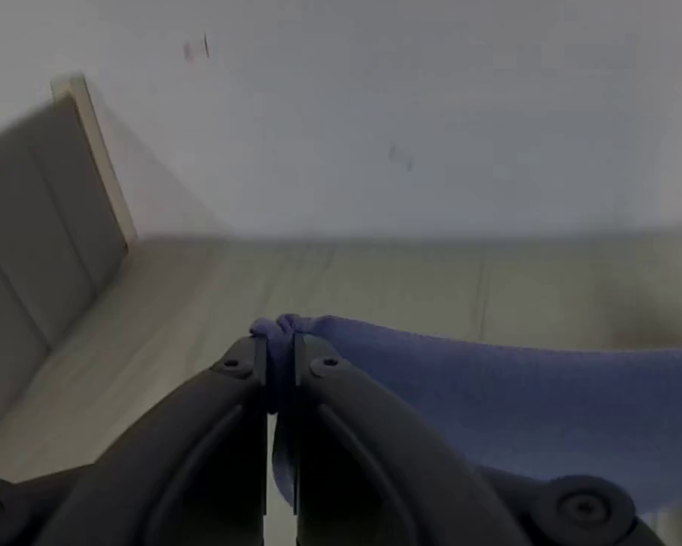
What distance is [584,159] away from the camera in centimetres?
68.0

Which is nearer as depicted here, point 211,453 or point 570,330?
point 211,453

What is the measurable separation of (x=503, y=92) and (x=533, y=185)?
0.629ft

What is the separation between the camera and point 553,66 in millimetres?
578

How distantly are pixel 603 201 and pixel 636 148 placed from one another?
121 millimetres

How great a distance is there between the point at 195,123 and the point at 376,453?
750mm

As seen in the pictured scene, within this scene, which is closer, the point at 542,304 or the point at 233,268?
the point at 542,304

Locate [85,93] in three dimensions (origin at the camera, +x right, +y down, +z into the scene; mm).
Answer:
(-494, -328, 665)

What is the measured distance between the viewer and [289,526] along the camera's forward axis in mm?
432

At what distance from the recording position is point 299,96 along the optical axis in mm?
657

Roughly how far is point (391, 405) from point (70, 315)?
0.768 metres

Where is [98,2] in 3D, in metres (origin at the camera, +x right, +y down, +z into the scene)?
(-0.426, -0.461, 0.552)

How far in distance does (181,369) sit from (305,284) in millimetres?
251

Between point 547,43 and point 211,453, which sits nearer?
point 211,453

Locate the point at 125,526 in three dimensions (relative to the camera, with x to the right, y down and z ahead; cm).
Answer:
(-2.8, 3.8, 4.9)

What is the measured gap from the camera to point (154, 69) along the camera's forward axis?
0.637 meters

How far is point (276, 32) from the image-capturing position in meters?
0.584

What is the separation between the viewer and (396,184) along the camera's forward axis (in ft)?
2.466

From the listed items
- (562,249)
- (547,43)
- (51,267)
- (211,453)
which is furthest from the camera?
(562,249)

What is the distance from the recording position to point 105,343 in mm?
641

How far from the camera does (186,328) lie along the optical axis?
0.666m

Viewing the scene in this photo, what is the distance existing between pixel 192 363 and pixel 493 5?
703 mm

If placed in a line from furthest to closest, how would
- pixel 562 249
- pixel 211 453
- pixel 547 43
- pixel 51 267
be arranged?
pixel 562 249, pixel 51 267, pixel 547 43, pixel 211 453
